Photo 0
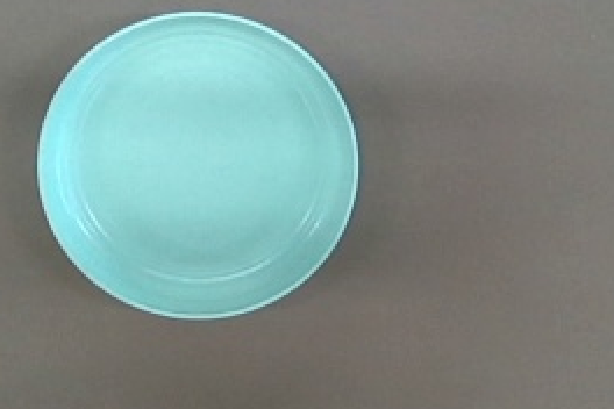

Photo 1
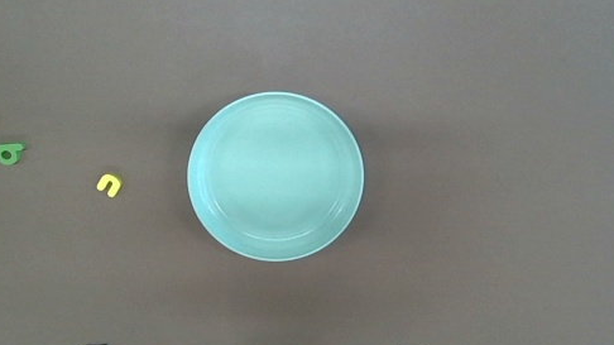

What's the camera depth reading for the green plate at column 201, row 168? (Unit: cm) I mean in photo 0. About 58.2cm.
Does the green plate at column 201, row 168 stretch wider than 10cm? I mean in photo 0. Yes.
